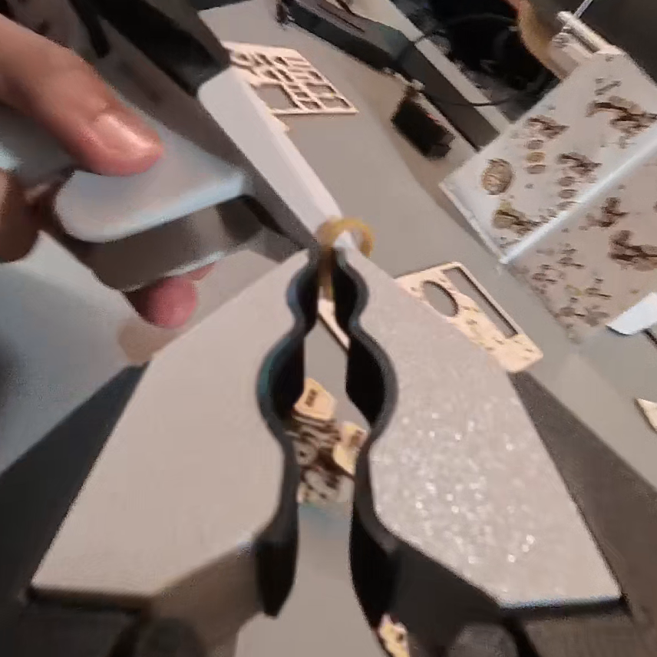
Estimate depth: the instruction stand at (606, 183). (Unit: millimeters)
467mm

Find the depth of the spot at (384, 643). (Unit: millimeters)
228mm

Range to the spot at (213, 583) in millimeters?
67mm

Which is further into the scene, the spot at (164, 318) or the spot at (121, 625)?
the spot at (164, 318)

How much is the distance from the instruction stand at (606, 183) to the spot at (164, 318) in millimeters?
403mm

Farther one, the spot at (276, 390) or the spot at (470, 60)?
the spot at (470, 60)

